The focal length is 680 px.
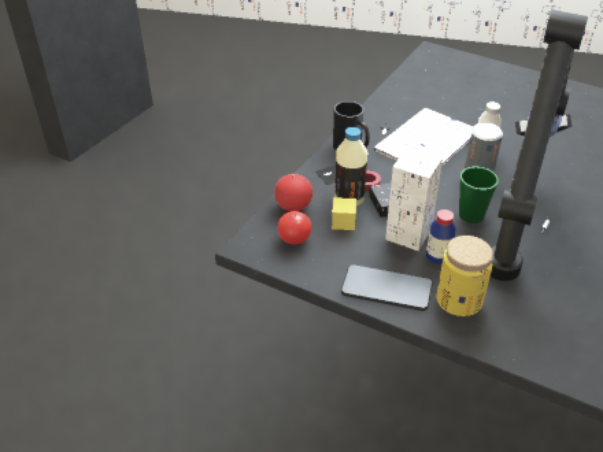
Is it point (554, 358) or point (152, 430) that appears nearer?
point (554, 358)

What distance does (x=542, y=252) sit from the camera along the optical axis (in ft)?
4.28

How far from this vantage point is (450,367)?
205.5cm

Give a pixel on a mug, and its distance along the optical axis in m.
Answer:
(346,119), 1.493 m

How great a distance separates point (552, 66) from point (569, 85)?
82.6 centimetres

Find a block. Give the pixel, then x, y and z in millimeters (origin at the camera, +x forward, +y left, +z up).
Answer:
(344, 214), at (1330, -85, 23)

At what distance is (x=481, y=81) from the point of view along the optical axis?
1.81 m

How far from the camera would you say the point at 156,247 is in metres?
2.47

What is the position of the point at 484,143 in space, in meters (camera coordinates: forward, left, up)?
(1.393, -0.382, 0.173)

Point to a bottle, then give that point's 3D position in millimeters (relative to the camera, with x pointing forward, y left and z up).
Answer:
(440, 236), at (1237, -256, -19)

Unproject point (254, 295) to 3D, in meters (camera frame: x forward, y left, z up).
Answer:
(2.290, 0.153, -0.228)

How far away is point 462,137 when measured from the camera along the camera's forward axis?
1.59m

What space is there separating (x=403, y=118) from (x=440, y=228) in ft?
1.68

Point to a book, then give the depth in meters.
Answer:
[426, 136], 1.590 meters

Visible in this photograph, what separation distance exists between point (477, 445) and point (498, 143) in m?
0.91

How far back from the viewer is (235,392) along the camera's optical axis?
2005mm

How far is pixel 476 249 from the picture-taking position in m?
1.13

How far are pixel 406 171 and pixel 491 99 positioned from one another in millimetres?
657

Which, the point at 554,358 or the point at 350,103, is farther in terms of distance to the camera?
the point at 350,103

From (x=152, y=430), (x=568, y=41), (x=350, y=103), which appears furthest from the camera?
(x=152, y=430)

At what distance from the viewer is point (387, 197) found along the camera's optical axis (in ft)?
4.55
